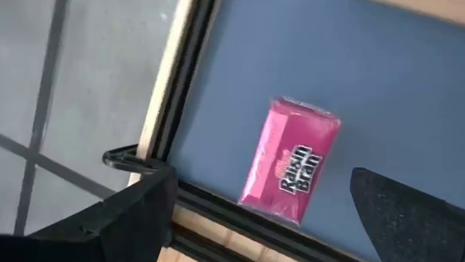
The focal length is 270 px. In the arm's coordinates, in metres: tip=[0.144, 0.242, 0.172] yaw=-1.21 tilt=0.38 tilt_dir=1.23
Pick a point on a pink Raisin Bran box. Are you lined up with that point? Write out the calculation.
Pink Raisin Bran box: at (300, 129)
Going straight down, the gripper lands at: (284, 154)
Offset right in the image ≈ 0.009 m
Offset up in the image ≈ 0.015 m
Image right, in the arm's axes = (cos(yaw), sin(yaw)) = (cos(-1.21), sin(-1.21)) = (0.353, -0.936)
Image up, in the arm's axes = (-sin(yaw), cos(yaw)) = (0.936, 0.353)
Move = offset right * image right + offset up * image up = 0.009 * (0.353, -0.936) + 0.015 * (0.936, 0.353) = (0.017, -0.003) m
New position = tip + move = (0.144, 0.242) + (0.017, -0.003) = (0.161, 0.239) m
Distance to move = sqrt(0.017^2 + (-0.003)^2) = 0.017 m
Lined up (within 0.02 m)? 0.017 < 0.02, so yes
